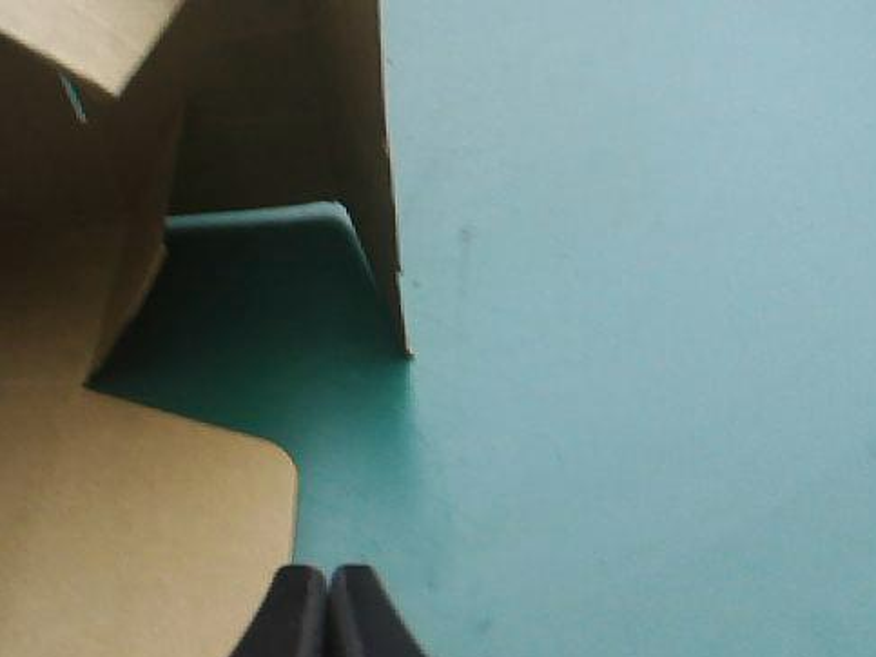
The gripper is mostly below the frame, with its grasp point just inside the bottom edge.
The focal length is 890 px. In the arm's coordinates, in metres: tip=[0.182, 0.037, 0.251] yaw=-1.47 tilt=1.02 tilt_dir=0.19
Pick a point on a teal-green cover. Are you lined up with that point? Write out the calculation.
Teal-green cover: pixel (642, 363)
Spot straight below the gripper: below the picture
Gap right in the picture ≈ 0.105 m
Gap up in the picture ≈ 0.179 m
Picture right, in the arm's axes = (cos(yaw), sin(yaw)) = (cos(-1.47), sin(-1.47)) = (0.101, -0.995)
Picture up, in the arm's axes = (-sin(yaw), cos(yaw)) = (0.995, 0.101)
Move = gap right × picture right + gap up × picture up = 0.105 × (0.101, -0.995) + 0.179 × (0.995, 0.101) = (0.189, -0.086) m
New position = tip + move = (0.182, 0.037) + (0.189, -0.086) = (0.371, -0.049) m
Distance to move = √(0.189² + (-0.086)²) = 0.208 m
Lined up (within 0.02 m)? 0.208 ≥ 0.02, so no
